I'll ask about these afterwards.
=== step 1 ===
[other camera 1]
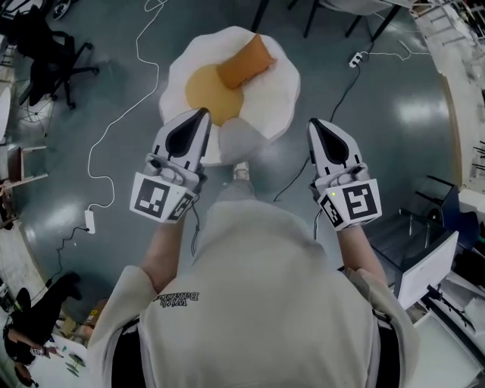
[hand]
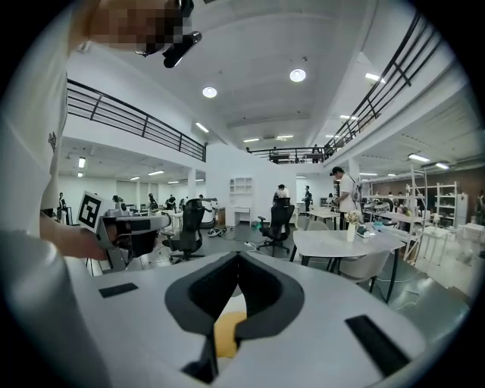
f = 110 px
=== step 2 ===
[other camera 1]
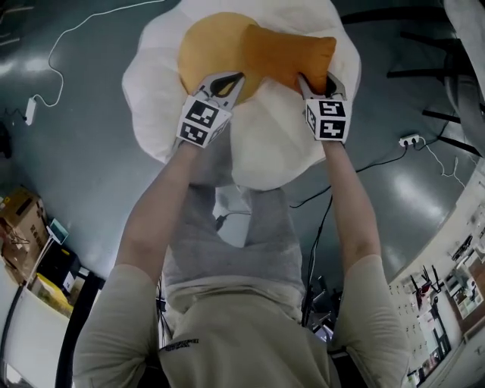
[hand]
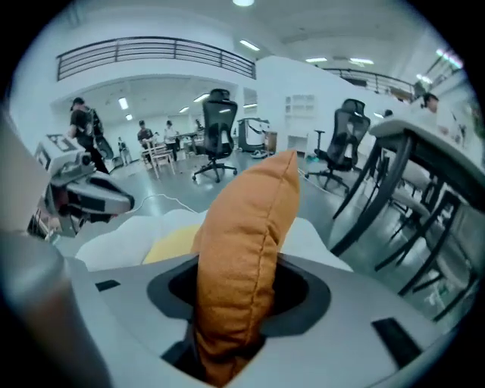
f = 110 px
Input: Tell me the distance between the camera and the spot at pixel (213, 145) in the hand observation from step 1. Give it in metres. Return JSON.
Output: {"result_m": 5.09}
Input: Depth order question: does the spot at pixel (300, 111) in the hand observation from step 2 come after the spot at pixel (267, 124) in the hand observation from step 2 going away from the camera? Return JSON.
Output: {"result": false}
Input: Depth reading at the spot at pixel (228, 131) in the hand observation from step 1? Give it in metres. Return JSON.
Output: {"result_m": 7.51}
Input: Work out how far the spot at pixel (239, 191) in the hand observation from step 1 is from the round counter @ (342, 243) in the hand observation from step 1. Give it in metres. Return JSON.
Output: {"result_m": 3.97}
